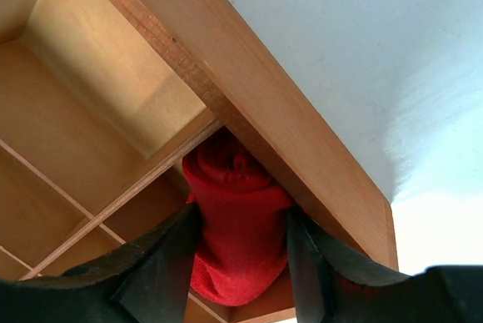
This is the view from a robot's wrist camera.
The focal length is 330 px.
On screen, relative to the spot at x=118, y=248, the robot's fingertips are higher.
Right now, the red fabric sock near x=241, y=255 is 26 mm from the gripper tips.
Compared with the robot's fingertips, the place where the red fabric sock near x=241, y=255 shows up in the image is lower.
